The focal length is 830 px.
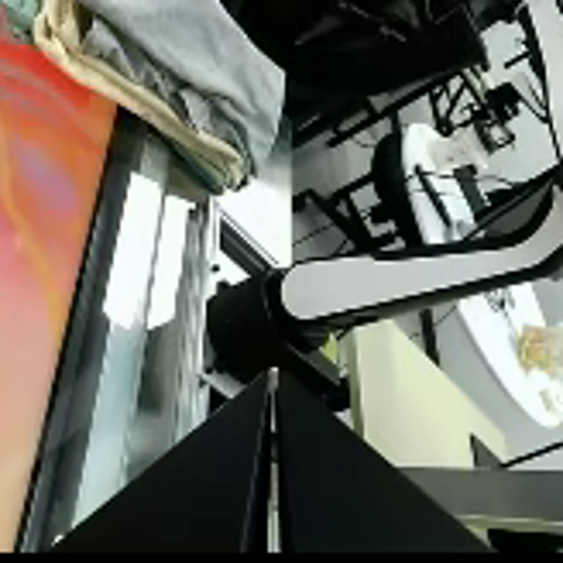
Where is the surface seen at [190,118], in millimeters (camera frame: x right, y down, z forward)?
(-95, -171, 863)

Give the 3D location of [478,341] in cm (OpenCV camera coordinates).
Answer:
(38.7, 11.8, 162.4)

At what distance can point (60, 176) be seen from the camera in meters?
0.740

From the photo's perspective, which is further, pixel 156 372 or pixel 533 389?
pixel 533 389

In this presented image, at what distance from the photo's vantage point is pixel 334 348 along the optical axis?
856 mm

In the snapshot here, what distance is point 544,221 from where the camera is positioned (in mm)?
653

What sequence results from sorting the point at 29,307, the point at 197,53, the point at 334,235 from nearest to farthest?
1. the point at 29,307
2. the point at 197,53
3. the point at 334,235

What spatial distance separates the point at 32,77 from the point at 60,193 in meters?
0.119

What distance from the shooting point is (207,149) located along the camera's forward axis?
913 millimetres

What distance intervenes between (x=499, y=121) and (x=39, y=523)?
8.417ft

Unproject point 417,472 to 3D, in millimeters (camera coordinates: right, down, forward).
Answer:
(92, 129, 558)

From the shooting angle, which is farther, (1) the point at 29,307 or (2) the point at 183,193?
(2) the point at 183,193

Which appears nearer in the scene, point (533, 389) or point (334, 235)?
point (533, 389)

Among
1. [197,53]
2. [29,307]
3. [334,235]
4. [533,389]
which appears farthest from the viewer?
[334,235]

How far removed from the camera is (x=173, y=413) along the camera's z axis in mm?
727

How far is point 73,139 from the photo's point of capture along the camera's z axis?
77.9cm

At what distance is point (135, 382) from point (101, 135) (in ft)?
0.880

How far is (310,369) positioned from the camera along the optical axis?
0.787 metres

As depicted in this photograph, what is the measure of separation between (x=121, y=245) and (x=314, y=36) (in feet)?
3.320

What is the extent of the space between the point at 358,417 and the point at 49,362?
44.5 cm

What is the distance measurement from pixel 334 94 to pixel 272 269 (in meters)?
1.009

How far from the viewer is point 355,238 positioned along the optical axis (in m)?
3.055

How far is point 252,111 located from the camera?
92.7 centimetres
